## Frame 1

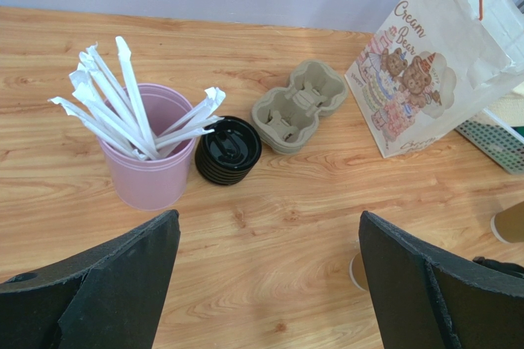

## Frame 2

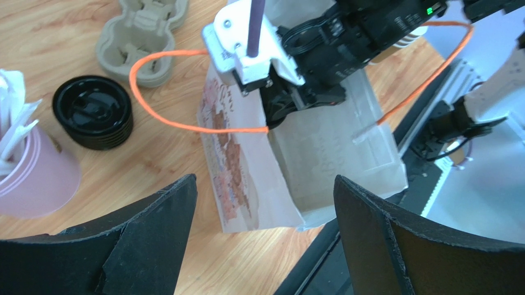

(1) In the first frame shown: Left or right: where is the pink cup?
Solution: left
